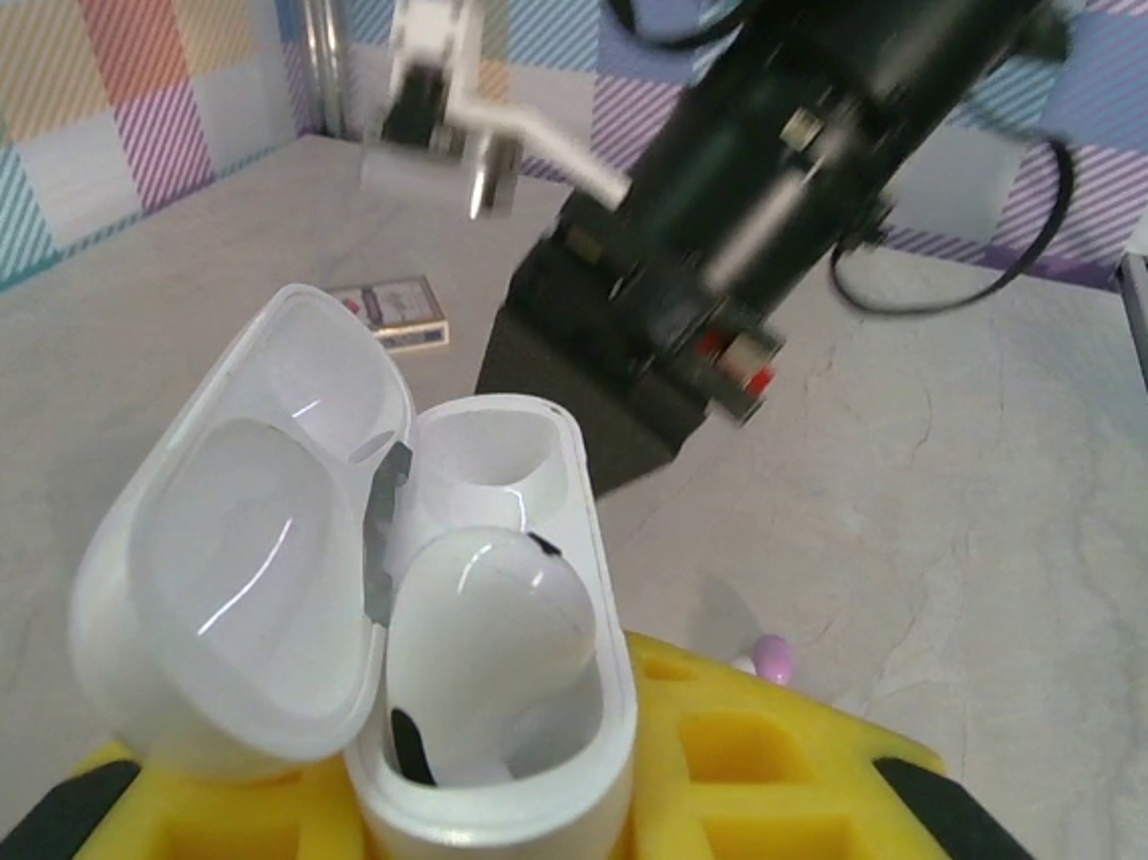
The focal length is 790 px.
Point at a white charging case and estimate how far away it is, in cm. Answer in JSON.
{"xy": [500, 816], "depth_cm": 5.0}
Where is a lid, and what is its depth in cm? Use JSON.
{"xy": [236, 568], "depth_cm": 5.3}
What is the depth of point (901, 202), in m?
0.65
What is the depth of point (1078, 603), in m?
0.34
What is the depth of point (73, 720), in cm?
29.6
